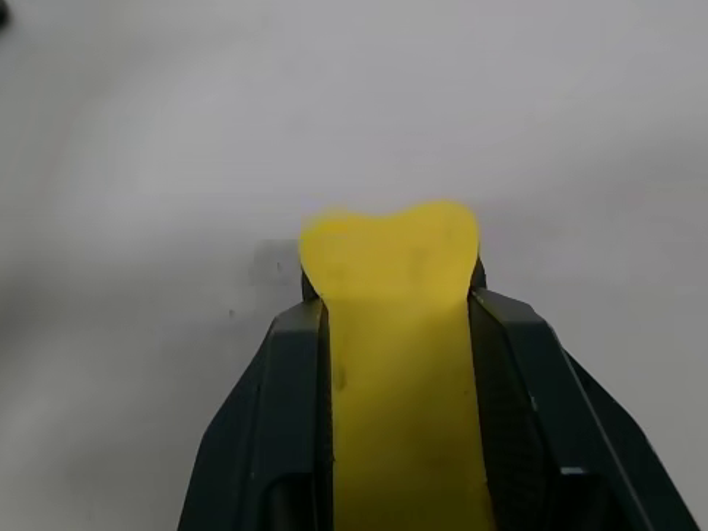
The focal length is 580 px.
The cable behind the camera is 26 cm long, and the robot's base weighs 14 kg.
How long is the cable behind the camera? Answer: 26 cm
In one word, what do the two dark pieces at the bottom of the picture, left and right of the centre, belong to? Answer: Gripper
Which is at a greater distance from the camera, point (561, 365) or point (354, 318)? Answer: point (354, 318)
What is the depth value of point (486, 439)? Report lengths in cm. Answer: 8.4
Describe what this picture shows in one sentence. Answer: A yellow object with a rounded, two-lobed end is held between two black gripper fingers above a pale, smudged surface.
Which has the larger distance to the camera, point (264, 257) or the point at (399, 366)? Answer: point (264, 257)
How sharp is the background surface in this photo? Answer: Soft and slightly blurry
